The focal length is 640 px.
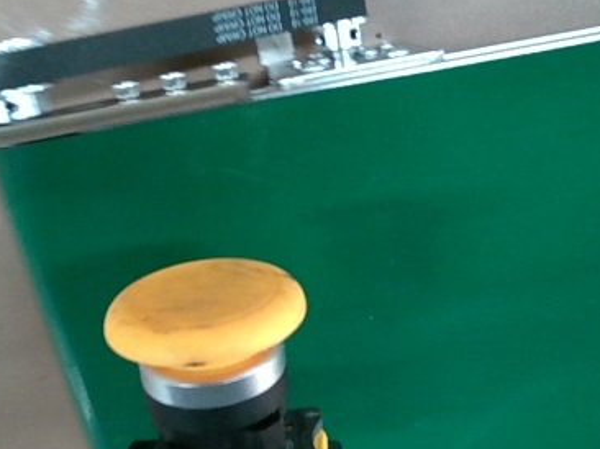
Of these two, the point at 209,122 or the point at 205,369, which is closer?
the point at 205,369

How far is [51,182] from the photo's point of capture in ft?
0.60

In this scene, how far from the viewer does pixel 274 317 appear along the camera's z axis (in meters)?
0.12

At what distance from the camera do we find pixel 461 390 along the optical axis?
0.21 meters

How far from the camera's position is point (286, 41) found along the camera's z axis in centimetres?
20.3

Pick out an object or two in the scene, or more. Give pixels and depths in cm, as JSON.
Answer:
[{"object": "yellow button", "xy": [207, 328], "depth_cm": 11.5}, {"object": "belt", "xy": [435, 248], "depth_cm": 19.5}]

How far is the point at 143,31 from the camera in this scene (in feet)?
0.60

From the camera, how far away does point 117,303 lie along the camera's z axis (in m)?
0.12

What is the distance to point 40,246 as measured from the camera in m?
0.19

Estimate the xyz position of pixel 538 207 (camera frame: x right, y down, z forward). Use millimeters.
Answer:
(71, -5, 193)

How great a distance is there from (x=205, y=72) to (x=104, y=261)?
64 millimetres

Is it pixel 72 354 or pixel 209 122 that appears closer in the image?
pixel 209 122

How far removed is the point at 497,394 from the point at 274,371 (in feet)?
0.38

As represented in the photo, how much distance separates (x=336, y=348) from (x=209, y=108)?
85 mm

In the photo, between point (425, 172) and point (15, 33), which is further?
point (15, 33)

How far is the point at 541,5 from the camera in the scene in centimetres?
24.5

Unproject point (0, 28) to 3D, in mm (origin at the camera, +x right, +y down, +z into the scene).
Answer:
(-110, -72, 230)

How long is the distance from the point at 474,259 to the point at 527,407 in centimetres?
5.7
